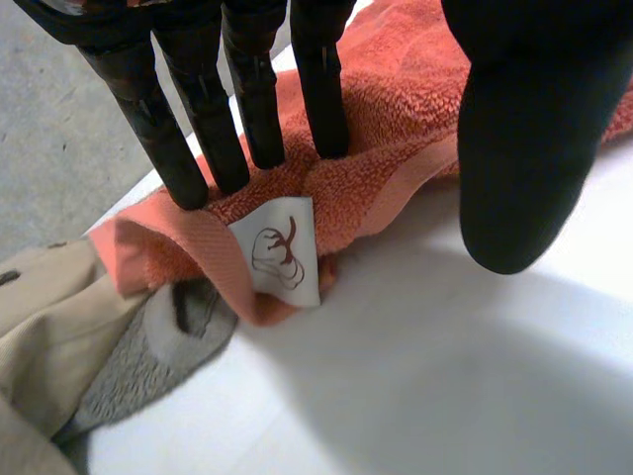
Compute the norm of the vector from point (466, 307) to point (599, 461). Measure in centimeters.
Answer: 5.1 cm or so.
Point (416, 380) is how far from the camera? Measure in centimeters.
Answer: Roughly 11.7 cm from the viewpoint.
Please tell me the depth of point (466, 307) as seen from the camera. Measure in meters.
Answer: Roughly 0.124 m from the viewpoint.
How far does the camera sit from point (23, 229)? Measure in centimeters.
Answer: I'd estimate 53.0 cm.
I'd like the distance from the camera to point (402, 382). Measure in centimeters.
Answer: 12.0 cm or so.
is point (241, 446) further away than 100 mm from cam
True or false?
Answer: true
